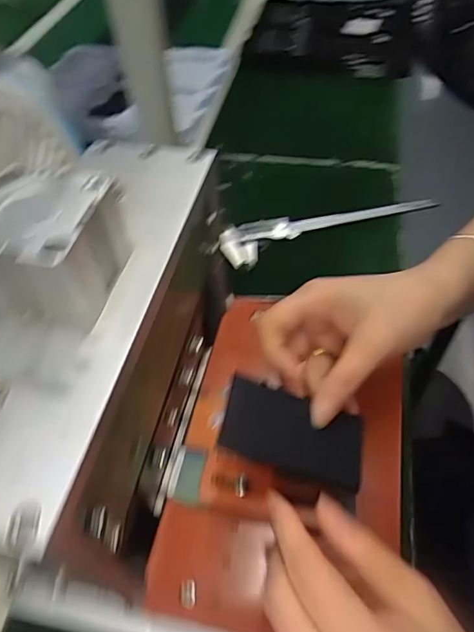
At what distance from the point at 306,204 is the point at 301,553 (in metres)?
0.58

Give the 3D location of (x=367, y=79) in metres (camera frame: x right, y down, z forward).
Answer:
(0.246, -0.447, 0.902)

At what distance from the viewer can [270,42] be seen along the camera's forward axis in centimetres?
95.0

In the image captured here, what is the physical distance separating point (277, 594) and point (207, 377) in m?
0.16

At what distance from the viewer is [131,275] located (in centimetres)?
22.1

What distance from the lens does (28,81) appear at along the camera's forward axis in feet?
1.44

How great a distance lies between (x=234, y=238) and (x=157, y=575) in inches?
16.17

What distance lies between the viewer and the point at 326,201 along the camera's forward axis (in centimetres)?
70.9

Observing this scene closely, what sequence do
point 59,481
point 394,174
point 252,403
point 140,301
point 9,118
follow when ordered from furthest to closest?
point 394,174 > point 9,118 > point 252,403 > point 140,301 > point 59,481

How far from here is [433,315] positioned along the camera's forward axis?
27.8cm

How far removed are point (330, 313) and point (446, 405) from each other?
46.6 centimetres

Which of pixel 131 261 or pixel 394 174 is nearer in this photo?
pixel 131 261

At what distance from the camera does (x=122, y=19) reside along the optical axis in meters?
0.63

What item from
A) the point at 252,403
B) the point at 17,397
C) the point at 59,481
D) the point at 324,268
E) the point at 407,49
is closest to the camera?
the point at 59,481

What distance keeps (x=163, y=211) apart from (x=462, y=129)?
58.9cm

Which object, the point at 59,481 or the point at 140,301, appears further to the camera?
the point at 140,301

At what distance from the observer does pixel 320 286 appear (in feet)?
0.94

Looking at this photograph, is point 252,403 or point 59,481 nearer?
point 59,481

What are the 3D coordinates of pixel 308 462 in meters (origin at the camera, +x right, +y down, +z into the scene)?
(0.041, 0.085, 0.272)

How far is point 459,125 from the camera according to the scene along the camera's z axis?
26.71 inches

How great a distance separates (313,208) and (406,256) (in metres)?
0.18

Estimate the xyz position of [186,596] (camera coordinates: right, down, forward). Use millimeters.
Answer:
(-28, 154, 256)

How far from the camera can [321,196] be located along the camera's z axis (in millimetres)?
707
